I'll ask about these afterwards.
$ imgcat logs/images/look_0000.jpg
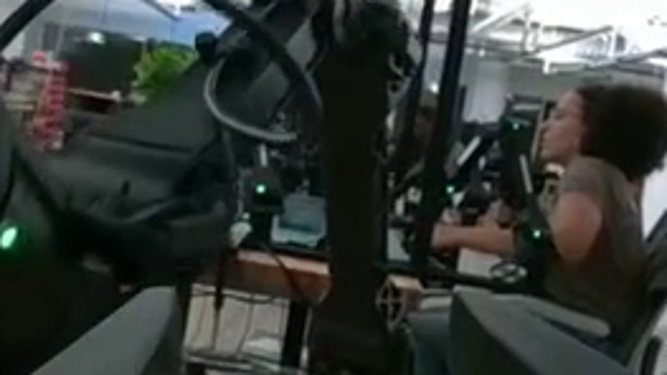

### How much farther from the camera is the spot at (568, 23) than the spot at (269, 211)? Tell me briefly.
Roughly 3.40 m farther from the camera.

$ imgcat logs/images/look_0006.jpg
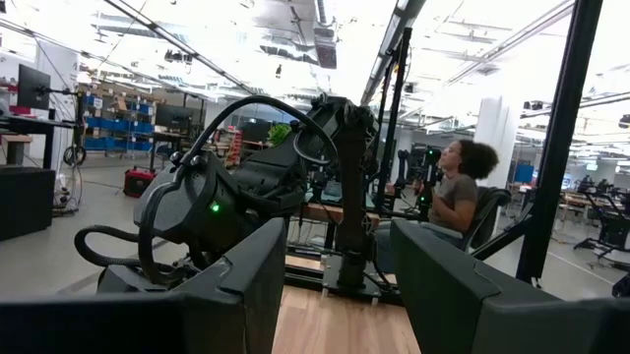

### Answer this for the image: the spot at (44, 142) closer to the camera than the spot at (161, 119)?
Yes.

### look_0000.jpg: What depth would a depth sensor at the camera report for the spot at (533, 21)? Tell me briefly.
Somewhere near 5.25 m.

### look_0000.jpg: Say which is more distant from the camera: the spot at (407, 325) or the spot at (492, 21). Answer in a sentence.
The spot at (492, 21) is the farther one.

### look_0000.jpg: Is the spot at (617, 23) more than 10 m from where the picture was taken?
No.

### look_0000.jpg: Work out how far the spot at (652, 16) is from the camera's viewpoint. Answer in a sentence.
It's roughly 5.18 m from the lens.

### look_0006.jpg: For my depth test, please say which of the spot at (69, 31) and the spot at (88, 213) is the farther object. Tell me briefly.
The spot at (69, 31), I'd say.

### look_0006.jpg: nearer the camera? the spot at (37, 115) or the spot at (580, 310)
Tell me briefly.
The spot at (580, 310), I think.

